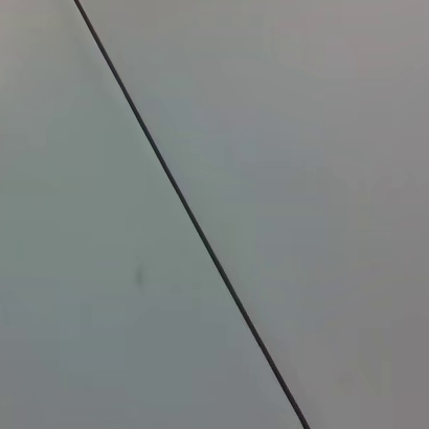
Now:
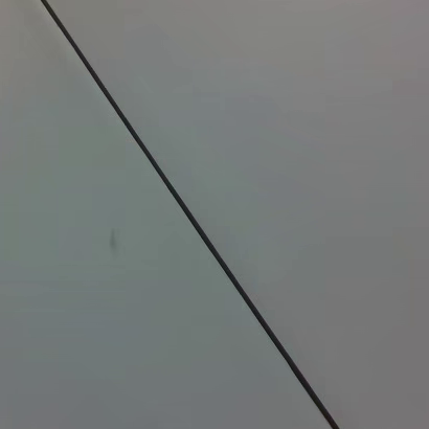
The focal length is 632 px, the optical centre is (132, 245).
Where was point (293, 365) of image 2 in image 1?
[304, 422]
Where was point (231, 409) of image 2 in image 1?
out of view
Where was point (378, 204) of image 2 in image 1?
[402, 271]
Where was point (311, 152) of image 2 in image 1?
[341, 213]
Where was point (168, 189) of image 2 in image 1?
[198, 235]
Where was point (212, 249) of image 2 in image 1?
[236, 298]
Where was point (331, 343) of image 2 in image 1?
[343, 404]
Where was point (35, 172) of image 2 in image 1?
[71, 204]
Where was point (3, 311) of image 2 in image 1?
[28, 336]
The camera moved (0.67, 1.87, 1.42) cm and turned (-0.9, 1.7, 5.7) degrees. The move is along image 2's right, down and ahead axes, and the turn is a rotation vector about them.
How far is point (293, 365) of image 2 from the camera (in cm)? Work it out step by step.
Same point in image 1: (304, 422)
Lens distortion: small
Corrected for the turn = (304, 422) rotated by (0.9, -1.7, -5.7) degrees = (299, 393)
Shift in y = 393 − 365 = 28 px
Pixels from centre = 393 − 245 = 148 px
Depth = (focal length × move down − pixels from centre × move ahead) / shift = (632 × 1.87 − 148 × 1.42) / 28 = (1181.84 − 210.16) / 28 = 971.68 / 28 = 34.7 cm
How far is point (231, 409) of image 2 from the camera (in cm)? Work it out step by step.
Same point in image 1: out of view, so can't triangulate
Estimated depth ≈ 35.2 cm
